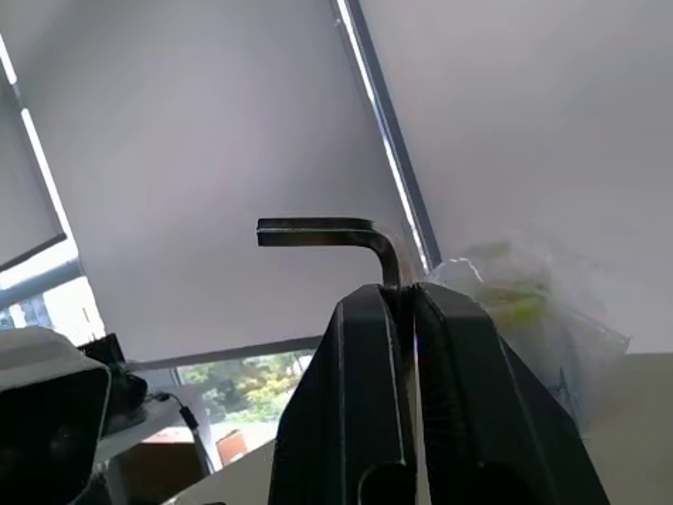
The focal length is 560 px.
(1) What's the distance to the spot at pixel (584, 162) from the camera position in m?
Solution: 0.712
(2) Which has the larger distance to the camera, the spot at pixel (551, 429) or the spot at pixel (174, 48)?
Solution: spot at pixel (174, 48)
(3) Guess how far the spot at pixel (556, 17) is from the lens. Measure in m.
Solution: 0.687
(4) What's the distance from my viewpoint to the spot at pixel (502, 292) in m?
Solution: 0.534
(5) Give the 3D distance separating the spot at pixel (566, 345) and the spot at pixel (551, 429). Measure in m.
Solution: 0.475
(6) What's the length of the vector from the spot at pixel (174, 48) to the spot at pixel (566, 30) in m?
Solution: 0.761
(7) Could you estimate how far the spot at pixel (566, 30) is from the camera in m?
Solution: 0.683
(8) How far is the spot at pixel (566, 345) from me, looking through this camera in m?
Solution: 0.498
